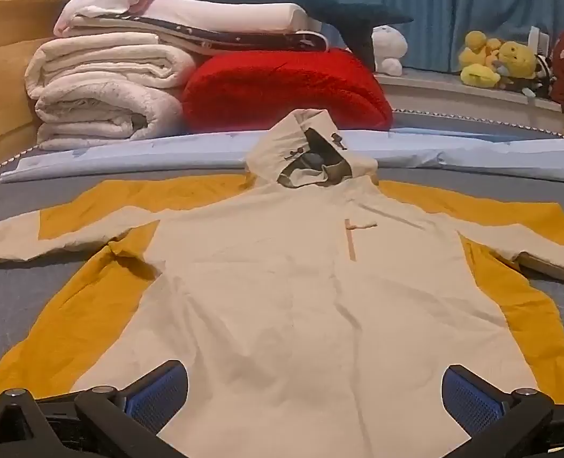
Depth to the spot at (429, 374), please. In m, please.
0.332
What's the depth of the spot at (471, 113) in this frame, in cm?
141.3
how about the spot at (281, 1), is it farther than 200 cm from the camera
no
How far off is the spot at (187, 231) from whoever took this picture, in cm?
59.0
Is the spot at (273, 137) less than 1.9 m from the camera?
yes
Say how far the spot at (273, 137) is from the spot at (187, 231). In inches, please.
13.6
